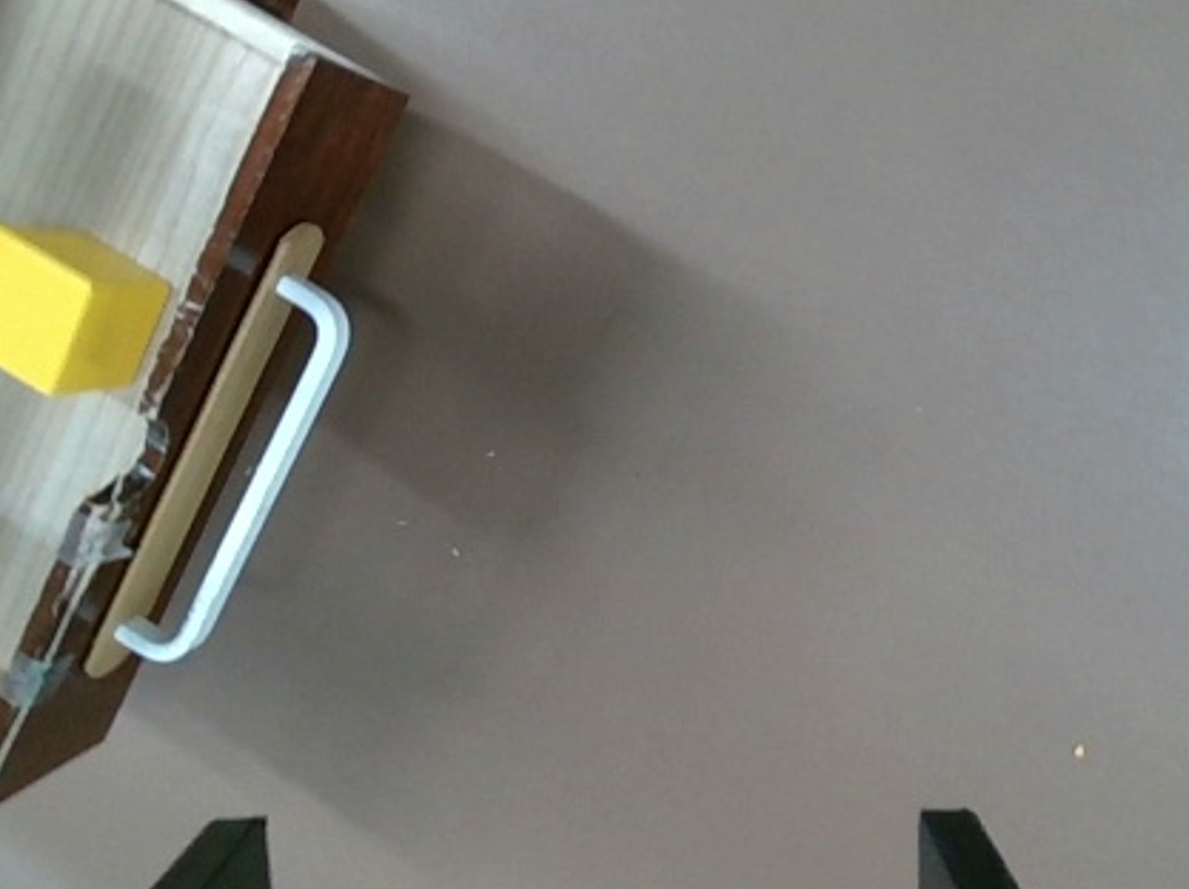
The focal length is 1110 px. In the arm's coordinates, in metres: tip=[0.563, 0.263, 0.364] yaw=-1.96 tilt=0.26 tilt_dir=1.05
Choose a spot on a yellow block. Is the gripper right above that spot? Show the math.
Yellow block: pixel (55, 306)
Going straight down, the gripper lands at: (835, 493)
Error right in the picture ≈ -0.273 m
Error up in the picture ≈ 0.088 m
Picture right, in the arm's axes = (cos(yaw), sin(yaw)) = (cos(-1.96), sin(-1.96)) = (-0.379, -0.925)
Picture up, in the arm's axes = (-sin(yaw), cos(yaw)) = (0.925, -0.379)
Move = error right * picture right + error up * picture up = -0.273 * (-0.379, -0.925) + 0.088 * (0.925, -0.379) = (0.185, 0.219) m
Goal = tip + move = (0.563, 0.263) + (0.185, 0.219) = (0.748, 0.482) m
Length of the move = sqrt(0.185^2 + 0.219^2) = 0.287 m
Lined up (within 0.02 m)? 0.287 >= 0.02, so no
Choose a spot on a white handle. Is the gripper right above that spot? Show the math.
White handle: pixel (138, 633)
Going straight down, the gripper lands at: (835, 493)
Error right in the picture ≈ -0.264 m
Error up in the picture ≈ -0.042 m
Picture right, in the arm's axes = (cos(yaw), sin(yaw)) = (cos(-1.96), sin(-1.96)) = (-0.379, -0.925)
Picture up, in the arm's axes = (-sin(yaw), cos(yaw)) = (0.925, -0.379)
Move = error right * picture right + error up * picture up = -0.264 * (-0.379, -0.925) + (-0.042) * (0.925, -0.379) = (0.061, 0.260) m
Goal = tip + move = (0.563, 0.263) + (0.061, 0.260) = (0.624, 0.523) m
Length of the move = sqrt(0.061^2 + 0.260^2) = 0.267 m
Lined up (within 0.02 m)? 0.267 >= 0.02, so no
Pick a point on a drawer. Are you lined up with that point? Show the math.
Drawer: pixel (55, 58)
Going straight down, the gripper lands at: (835, 493)
Error right in the picture ≈ -0.307 m
Error up in the picture ≈ 0.192 m
Picture right, in the arm's axes = (cos(yaw), sin(yaw)) = (cos(-1.96), sin(-1.96)) = (-0.379, -0.925)
Picture up, in the arm's axes = (-sin(yaw), cos(yaw)) = (0.925, -0.379)
Move = error right * picture right + error up * picture up = -0.307 * (-0.379, -0.925) + 0.192 * (0.925, -0.379) = (0.294, 0.211) m
Goal = tip + move = (0.563, 0.263) + (0.294, 0.211) = (0.857, 0.474) m
Length of the move = sqrt(0.294^2 + 0.211^2) = 0.362 m
Lined up (within 0.02 m)? 0.362 >= 0.02, so no
